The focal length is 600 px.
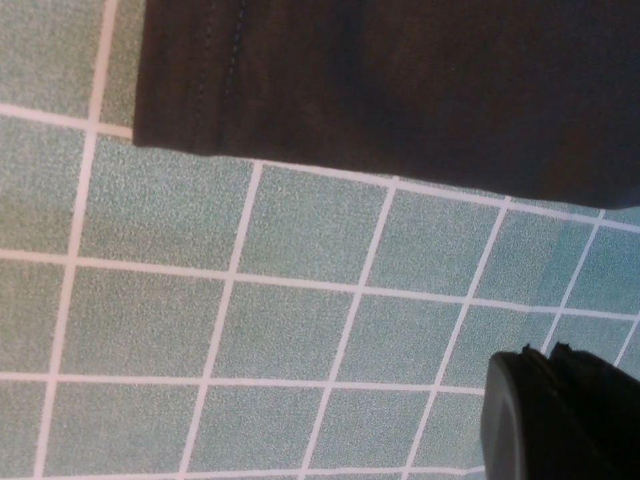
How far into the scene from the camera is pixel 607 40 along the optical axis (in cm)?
20.5

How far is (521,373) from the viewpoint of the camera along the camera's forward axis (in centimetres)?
10.2

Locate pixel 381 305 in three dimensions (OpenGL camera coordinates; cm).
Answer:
(2.2, -2.4, -21.9)

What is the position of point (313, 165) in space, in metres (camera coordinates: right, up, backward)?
(-0.002, 0.023, -0.188)

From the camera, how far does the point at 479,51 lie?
19.0 cm

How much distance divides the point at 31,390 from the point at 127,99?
9.4 cm

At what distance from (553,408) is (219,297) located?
0.407 feet

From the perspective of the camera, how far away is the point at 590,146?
219 millimetres

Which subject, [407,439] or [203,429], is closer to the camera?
[203,429]

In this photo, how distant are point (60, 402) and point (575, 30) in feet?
0.67

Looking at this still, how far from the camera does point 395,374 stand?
23.4 cm

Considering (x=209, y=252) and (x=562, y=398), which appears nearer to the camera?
(x=562, y=398)

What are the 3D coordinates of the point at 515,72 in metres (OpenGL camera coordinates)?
(0.063, 0.054, -0.197)

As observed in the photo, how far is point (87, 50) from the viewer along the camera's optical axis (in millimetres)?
154

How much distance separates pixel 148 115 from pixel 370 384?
130 mm

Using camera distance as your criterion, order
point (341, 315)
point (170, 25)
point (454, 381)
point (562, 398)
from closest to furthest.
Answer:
1. point (562, 398)
2. point (170, 25)
3. point (341, 315)
4. point (454, 381)

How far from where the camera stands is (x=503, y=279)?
23.5 centimetres

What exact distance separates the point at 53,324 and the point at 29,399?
0.087 ft

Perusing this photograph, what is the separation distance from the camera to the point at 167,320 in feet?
0.63

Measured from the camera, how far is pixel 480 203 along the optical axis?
21.7cm

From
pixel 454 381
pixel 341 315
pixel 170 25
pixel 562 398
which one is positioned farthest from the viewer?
pixel 454 381

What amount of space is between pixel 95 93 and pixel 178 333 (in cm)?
7.8

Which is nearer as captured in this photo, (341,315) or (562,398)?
(562,398)
